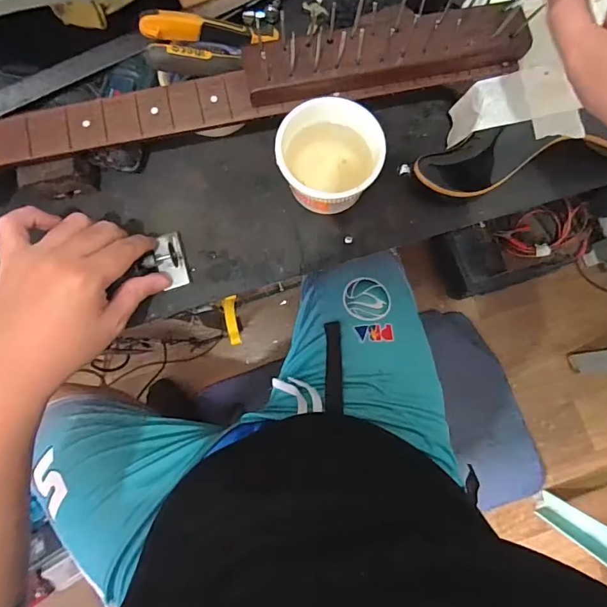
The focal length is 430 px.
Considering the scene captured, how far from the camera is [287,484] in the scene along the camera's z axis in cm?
40.2

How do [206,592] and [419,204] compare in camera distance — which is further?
[419,204]

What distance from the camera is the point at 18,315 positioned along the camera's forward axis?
0.324 metres

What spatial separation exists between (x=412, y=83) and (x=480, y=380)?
97.3cm

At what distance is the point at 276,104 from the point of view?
368 millimetres

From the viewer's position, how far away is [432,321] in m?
1.188

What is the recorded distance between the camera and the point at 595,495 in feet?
3.496

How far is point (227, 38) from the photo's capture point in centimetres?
39.4

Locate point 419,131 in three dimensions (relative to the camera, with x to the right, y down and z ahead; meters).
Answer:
(0.126, -0.187, 0.442)

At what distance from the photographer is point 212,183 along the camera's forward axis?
0.433m

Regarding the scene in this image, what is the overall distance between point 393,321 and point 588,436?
35.01 inches

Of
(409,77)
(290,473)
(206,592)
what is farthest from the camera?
(290,473)

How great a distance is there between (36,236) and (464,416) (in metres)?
1.112

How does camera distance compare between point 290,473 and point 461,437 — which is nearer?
point 290,473

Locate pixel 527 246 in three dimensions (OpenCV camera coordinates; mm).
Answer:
(490, -130, 917)

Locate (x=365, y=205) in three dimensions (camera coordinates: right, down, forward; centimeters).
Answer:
(6.4, -10.1, 42.6)

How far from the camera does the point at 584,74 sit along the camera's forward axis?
24.7 cm

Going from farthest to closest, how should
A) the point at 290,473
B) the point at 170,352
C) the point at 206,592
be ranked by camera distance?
the point at 170,352 → the point at 290,473 → the point at 206,592

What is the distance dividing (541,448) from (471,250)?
1.816ft

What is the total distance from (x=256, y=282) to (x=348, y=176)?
14.2cm

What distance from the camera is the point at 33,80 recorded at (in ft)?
1.282

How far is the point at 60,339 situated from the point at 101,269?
2.34 inches

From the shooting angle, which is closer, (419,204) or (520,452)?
(419,204)
